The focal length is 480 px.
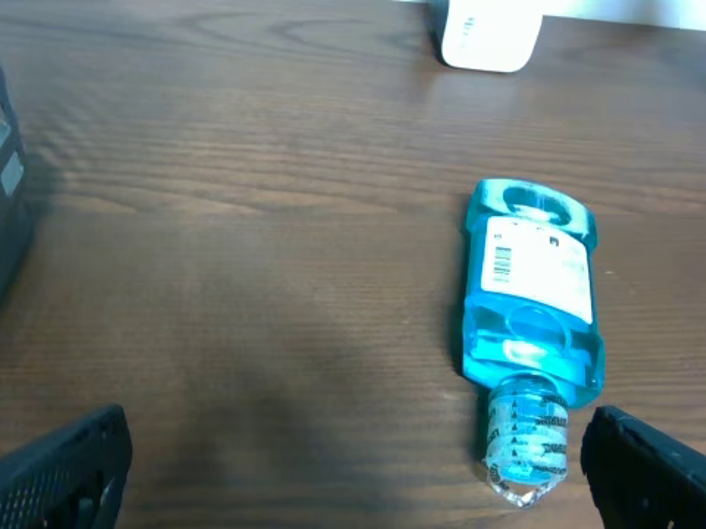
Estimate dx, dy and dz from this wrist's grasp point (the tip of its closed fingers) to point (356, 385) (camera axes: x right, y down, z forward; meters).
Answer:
(0.003, 0.023, 0.130)

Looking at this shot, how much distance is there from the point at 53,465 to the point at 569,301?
0.221 metres

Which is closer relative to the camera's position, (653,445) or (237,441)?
(653,445)

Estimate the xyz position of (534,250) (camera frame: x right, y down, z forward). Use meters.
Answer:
(0.096, -0.007, 0.253)

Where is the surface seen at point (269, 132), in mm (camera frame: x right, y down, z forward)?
(-59, -94, 341)

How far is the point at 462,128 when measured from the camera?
14.93 inches

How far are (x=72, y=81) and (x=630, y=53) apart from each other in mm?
554

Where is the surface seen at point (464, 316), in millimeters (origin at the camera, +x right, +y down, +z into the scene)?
(55, 26, 237)

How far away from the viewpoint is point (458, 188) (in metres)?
0.330

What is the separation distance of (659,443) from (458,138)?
322mm

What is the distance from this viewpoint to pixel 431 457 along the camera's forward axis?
0.208 meters

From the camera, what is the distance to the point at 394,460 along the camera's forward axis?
0.205 metres

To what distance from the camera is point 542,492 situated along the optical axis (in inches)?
7.71

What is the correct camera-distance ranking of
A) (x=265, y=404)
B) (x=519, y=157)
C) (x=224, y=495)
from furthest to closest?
1. (x=519, y=157)
2. (x=265, y=404)
3. (x=224, y=495)

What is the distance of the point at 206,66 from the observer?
38.6cm

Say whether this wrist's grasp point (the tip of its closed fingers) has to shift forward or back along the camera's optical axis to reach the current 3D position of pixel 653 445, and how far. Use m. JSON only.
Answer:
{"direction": "back", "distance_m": 0.021}

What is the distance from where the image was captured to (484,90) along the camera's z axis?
1.393 feet

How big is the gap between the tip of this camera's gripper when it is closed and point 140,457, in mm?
135

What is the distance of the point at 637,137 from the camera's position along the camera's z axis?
411 millimetres

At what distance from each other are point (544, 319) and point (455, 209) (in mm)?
111

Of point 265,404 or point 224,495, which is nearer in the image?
point 224,495

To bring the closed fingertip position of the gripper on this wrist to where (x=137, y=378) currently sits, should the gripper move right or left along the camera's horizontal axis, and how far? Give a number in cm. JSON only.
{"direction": "left", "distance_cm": 9.5}

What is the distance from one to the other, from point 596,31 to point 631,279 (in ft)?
1.308

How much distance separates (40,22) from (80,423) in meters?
0.440

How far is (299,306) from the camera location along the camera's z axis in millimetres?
249

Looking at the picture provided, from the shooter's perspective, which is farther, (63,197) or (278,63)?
(278,63)

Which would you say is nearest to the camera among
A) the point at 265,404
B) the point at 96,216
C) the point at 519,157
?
the point at 265,404
